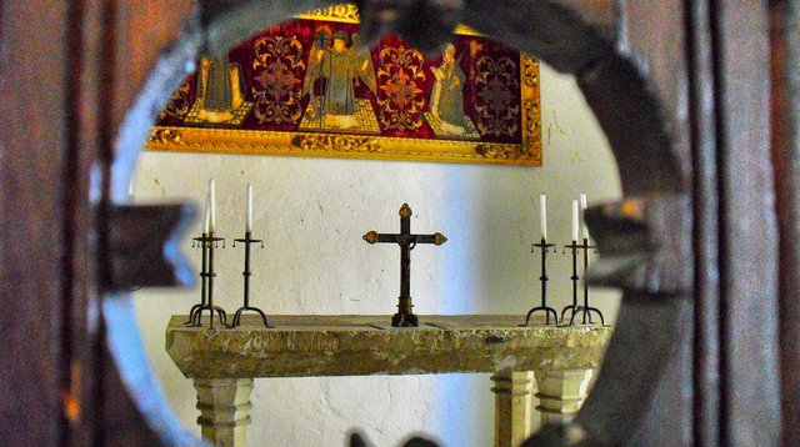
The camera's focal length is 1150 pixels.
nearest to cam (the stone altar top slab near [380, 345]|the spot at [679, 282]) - the spot at [679, 282]
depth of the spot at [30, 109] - 2.51 meters
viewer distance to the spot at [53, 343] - 2.49 meters
